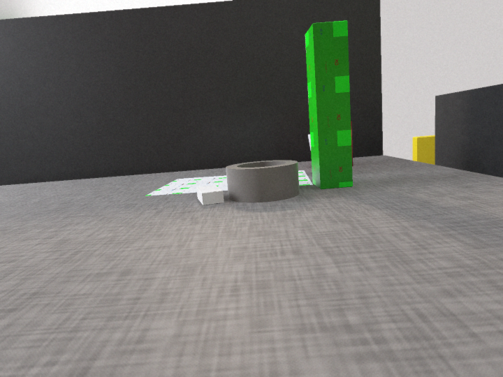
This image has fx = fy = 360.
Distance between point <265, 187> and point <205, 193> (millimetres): 86
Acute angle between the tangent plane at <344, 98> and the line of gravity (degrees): 0
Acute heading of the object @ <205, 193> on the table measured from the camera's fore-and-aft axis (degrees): 15
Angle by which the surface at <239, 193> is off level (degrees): 90
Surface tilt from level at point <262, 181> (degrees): 90
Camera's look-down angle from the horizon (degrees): 9
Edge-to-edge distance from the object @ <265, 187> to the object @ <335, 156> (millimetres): 35
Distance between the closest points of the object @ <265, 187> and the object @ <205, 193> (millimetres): 12
